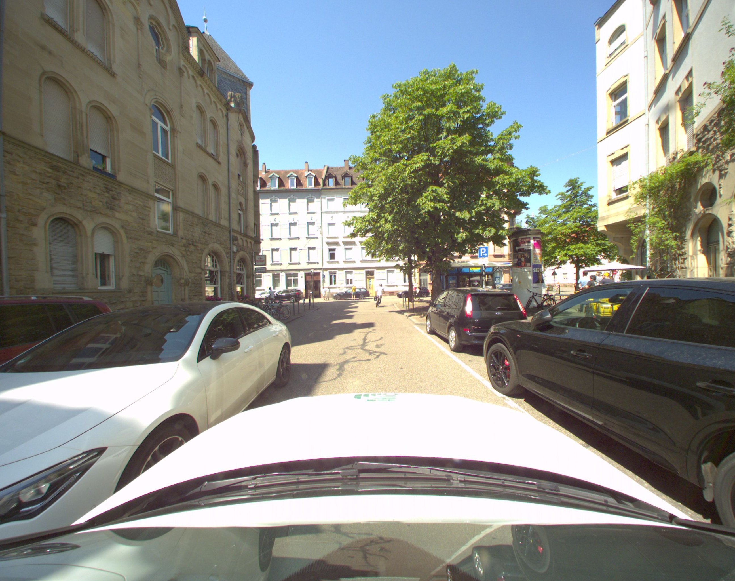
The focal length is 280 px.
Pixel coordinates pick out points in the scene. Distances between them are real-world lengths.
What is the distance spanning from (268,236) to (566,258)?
3534 cm

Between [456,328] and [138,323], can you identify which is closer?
[138,323]

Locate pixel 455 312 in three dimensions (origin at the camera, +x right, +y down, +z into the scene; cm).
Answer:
(202, 58, 669)

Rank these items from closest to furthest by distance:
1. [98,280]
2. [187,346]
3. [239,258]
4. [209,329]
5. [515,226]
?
[187,346]
[209,329]
[98,280]
[239,258]
[515,226]

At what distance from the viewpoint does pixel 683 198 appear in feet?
29.9

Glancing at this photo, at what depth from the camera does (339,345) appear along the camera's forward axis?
7549 millimetres

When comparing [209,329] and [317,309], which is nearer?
[209,329]

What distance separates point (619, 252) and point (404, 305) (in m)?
12.8

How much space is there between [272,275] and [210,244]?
25.2 m

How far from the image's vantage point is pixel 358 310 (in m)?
19.2

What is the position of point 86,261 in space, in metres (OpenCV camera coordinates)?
(-8.83, -0.84, 8.50)

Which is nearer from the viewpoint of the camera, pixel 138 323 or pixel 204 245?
pixel 138 323

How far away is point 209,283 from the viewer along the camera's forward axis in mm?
16137

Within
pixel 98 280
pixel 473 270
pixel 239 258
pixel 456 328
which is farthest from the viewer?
pixel 473 270

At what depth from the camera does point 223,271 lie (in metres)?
16.5

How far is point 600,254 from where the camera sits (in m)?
21.9

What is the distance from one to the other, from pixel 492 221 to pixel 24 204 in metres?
14.0

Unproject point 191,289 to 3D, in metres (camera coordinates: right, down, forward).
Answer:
(-8.80, 0.03, 13.39)

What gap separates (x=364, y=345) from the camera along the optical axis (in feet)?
24.9

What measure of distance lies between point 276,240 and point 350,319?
2999 centimetres

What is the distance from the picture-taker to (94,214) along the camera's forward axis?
8805mm

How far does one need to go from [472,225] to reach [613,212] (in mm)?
8373

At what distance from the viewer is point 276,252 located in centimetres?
3963
